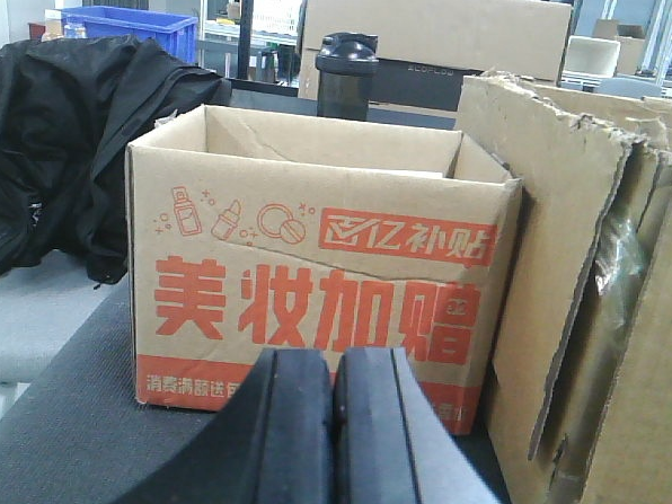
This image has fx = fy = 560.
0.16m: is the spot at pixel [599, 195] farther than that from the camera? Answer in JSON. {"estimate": true}
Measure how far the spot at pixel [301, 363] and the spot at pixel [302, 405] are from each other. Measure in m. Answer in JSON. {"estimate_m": 0.010}
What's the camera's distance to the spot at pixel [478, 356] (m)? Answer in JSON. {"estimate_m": 0.347}
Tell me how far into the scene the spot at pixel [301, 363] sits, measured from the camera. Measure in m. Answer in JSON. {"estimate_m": 0.093}
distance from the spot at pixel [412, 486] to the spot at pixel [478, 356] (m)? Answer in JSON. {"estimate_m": 0.291}
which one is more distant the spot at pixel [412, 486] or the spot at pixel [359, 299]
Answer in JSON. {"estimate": "spot at pixel [359, 299]"}
